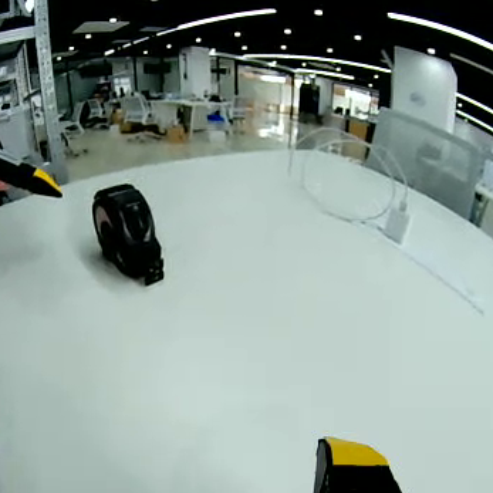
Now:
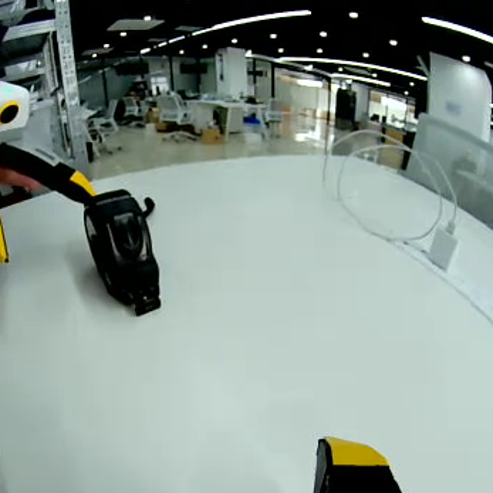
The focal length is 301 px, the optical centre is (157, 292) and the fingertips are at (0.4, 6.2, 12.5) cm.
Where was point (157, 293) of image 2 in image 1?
[161, 266]
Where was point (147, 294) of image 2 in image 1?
[153, 268]
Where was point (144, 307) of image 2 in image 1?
[151, 278]
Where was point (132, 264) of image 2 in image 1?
[140, 244]
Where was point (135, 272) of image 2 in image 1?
[143, 249]
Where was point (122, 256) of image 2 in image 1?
[133, 237]
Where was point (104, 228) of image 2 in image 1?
[116, 214]
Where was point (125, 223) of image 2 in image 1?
[136, 210]
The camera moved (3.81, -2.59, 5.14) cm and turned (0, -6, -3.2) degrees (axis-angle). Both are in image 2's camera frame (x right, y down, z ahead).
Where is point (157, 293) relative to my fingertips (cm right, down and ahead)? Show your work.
Match in image 1: (161, 266)
Lens distortion: small
Without the rotation = (161, 266) rotated by (0, 6, 3.2) degrees = (194, 267)
Shift in x = 194 − 157 = 37 px
Pixels from centre = 194 − 157 = 37 px
Depth = (focal length × move right − pixels from centre × move ahead) / shift = (301 × 3.81 − 37 × 5.14) / 37 = (1146.81 − 190.18) / 37 = 956.63 / 37 = 25.9 cm
Right of the camera = (x − centre x) × depth / focal length = (157 − 157) × 25.9 / 301 = 0.0 cm
Down from the camera = (y − centre y) × depth / focal length = (293 − 292) × 25.9 / 301 = 0.1 cm
Offset = (right, down, depth) − fingertips = (0.0, 0.1, 25.9) − (0.4, 6.2, 12.5) = (-0.4, -6.1, 13.4) cm
Between the fingers? no
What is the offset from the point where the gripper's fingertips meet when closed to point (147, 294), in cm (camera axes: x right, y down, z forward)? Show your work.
Match in image 1: (153, 268)
Lens distortion: small
Without the rotation = (153, 268) rotated by (0, 6, 3.2) degrees = (186, 269)
Shift in x = 186 − 147 = 39 px
Pixels from centre = 186 − 157 = 29 px
Depth = (focal length × move right − pixels from centre × move ahead) / shift = (301 × 3.81 − 29 × 5.14) / 39 = (1146.81 − 149.06) / 39 = 997.75 / 39 = 25.6 cm
Right of the camera = (x − centre x) × depth / focal length = (147 − 157) × 25.6 / 301 = -0.9 cm
Down from the camera = (y − centre y) × depth / focal length = (294 − 292) × 25.6 / 301 = 0.2 cm
Offset = (right, down, depth) − fingertips = (-0.9, 0.2, 25.6) − (0.4, 6.2, 12.5) = (-1.3, -6.0, 13.1) cm
Between the fingers? no
